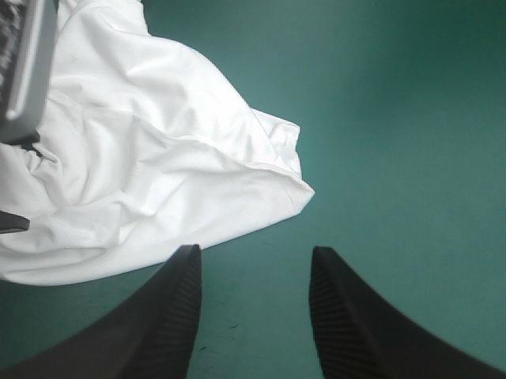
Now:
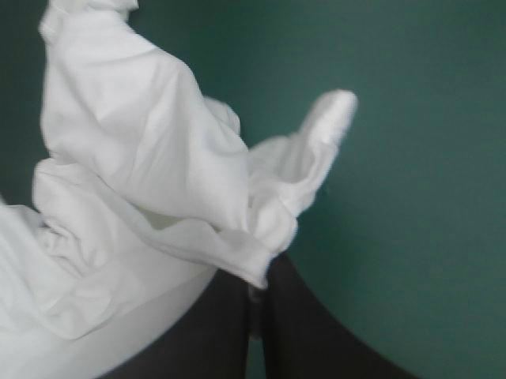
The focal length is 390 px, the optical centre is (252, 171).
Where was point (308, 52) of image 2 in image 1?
[277, 71]
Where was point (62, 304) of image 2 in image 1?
[37, 223]
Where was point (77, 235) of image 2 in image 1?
[69, 163]
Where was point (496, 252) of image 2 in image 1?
[380, 231]
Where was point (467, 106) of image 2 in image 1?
[372, 132]
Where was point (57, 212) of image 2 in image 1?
[54, 139]
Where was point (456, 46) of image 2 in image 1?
[370, 93]
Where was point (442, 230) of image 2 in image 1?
[349, 211]
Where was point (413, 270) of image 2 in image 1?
[328, 237]
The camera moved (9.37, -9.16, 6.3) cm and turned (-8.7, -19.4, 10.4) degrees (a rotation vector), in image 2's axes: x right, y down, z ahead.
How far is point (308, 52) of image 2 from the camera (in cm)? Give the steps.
In image 1: (277, 71)
Lens distortion: small
Without the rotation = (277, 71) rotated by (8.7, 19.4, -10.4) degrees = (395, -23)
Parallax in x = 395 - 308 = 87 px
Pixels from centre = 395 - 252 = 143 px
Depth = (focal length * move right - pixels from centre * move ahead) / parallax = (390 * 9.37 - 143 * 6.3) / 87 = (3654.3 - 900.9) / 87 = 2753.4 / 87 = 31.6 cm
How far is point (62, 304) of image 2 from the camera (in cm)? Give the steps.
In image 1: (37, 223)
Lens distortion: small
Without the rotation = (37, 223) rotated by (8.7, 19.4, -10.4) degrees = (194, 183)
Parallax in x = 194 - 62 = 132 px
Pixels from centre = 194 - 252 = -58 px
Depth = (focal length * move right - pixels from centre * move ahead) / parallax = (390 * 9.37 - (-58) * 6.3) / 132 = (3654.3 - (-365.4)) / 132 = 4019.7 / 132 = 30.5 cm
